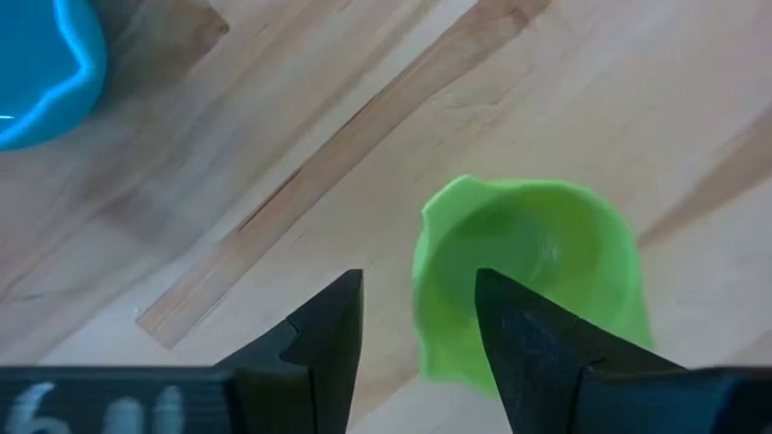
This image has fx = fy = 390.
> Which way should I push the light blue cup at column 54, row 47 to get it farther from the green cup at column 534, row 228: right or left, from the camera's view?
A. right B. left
B
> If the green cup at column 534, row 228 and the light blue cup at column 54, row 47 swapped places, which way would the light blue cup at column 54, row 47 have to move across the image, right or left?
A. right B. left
A
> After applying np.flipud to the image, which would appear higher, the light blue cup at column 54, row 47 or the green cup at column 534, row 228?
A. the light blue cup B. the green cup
B
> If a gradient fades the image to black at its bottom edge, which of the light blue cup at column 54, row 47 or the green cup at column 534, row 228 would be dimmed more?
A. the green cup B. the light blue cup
A
